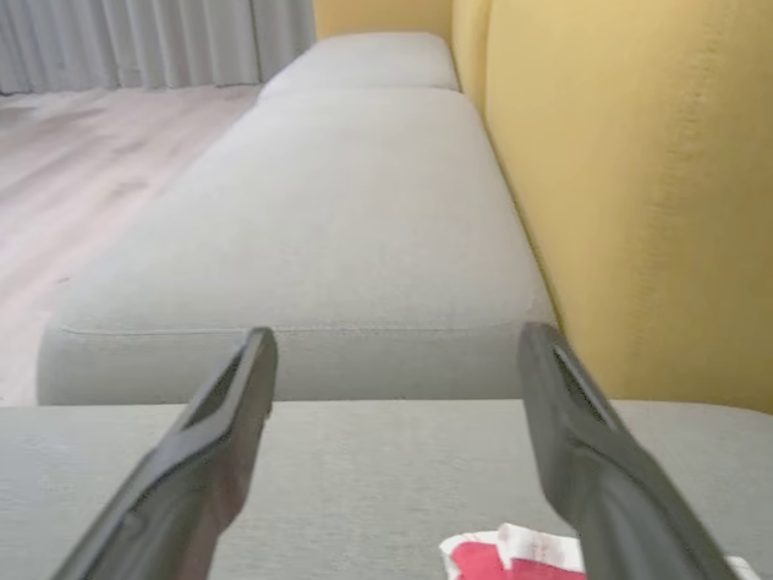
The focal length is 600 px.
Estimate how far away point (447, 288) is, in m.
0.638
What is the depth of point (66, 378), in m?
0.622
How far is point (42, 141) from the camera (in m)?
2.649
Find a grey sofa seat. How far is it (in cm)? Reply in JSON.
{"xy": [332, 234], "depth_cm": 72.7}
